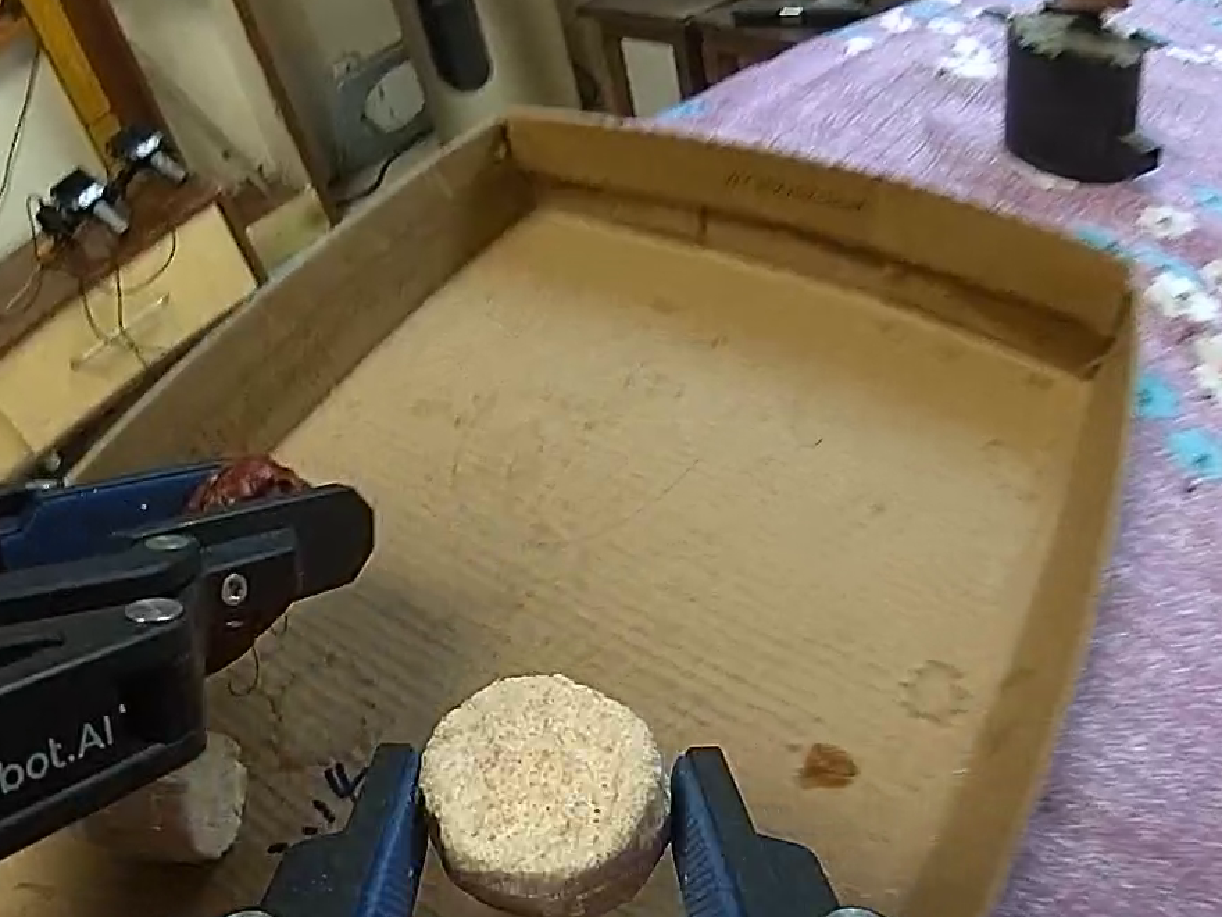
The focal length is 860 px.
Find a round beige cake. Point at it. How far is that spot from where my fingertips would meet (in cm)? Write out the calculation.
Where the fingertips would meet: at (549, 785), depth ≈ 12.9 cm
Round beige cake: at (539, 781), depth ≈ 10.8 cm
Ahead = object depth − fingertip depth = 10.8 − 12.9 = -2.1 cm
Right of the fingertips ≈ -0.2 cm
Down from the fingertips ≈ -0.7 cm
Straight-line distance = √(ahead² + right² + down²) = √((-2.1)² + (-0.2)² + (-0.7)²) = 2.2 cm
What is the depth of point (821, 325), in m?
0.22
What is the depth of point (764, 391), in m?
0.21
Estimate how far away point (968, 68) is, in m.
0.32
